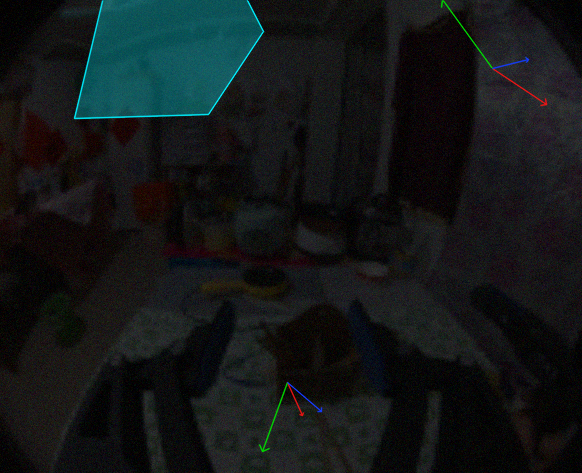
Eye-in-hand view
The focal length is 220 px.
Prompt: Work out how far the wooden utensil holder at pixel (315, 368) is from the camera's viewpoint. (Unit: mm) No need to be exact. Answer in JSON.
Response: {"result_mm": 310}

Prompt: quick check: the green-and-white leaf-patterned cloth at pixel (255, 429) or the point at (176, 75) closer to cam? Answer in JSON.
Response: {"result": "green-and-white leaf-patterned cloth at pixel (255, 429)"}

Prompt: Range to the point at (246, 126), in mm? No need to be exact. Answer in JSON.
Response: {"result_mm": 2002}

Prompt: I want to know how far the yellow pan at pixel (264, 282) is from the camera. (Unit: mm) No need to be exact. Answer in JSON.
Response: {"result_mm": 701}

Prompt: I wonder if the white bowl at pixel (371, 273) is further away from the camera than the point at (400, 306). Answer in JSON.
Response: {"result": true}

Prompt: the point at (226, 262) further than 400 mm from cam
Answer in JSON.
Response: {"result": true}

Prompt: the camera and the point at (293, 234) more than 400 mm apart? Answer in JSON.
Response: {"result": true}

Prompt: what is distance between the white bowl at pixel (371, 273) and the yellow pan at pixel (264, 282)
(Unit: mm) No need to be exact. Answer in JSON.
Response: {"result_mm": 377}

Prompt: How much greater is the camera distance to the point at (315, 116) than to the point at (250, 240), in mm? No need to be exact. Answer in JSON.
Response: {"result_mm": 1058}

